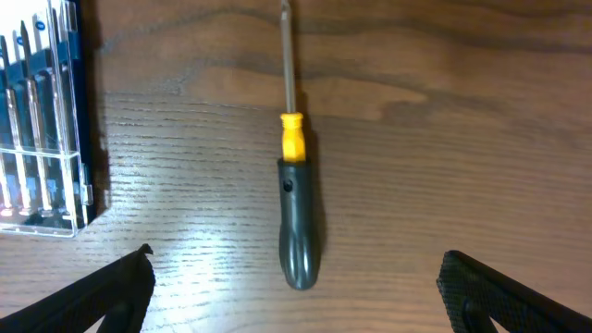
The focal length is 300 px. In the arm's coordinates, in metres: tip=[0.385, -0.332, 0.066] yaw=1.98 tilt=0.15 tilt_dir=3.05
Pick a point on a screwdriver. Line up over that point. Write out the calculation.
Screwdriver: at (299, 245)
Spot straight below the gripper: (285, 200)
Offset right in the image ≈ 0.007 m
Offset up in the image ≈ -0.027 m
Image right, in the arm's axes = (cos(yaw), sin(yaw)) = (cos(1.98), sin(1.98)) = (-0.398, 0.917)
Image up, in the arm's axes = (-sin(yaw), cos(yaw)) = (-0.917, -0.398)
Move = offset right * image right + offset up * image up = 0.007 * (-0.398, 0.917) + (-0.027) * (-0.917, -0.398) = (0.022, 0.017) m
Goal = tip + move = (0.385, -0.332) + (0.022, 0.017) = (0.407, -0.315) m
Length of the move = sqrt(0.022^2 + 0.017^2) = 0.028 m
Lined up to begin with (within 0.02 m)? 0.028 >= 0.02, so no
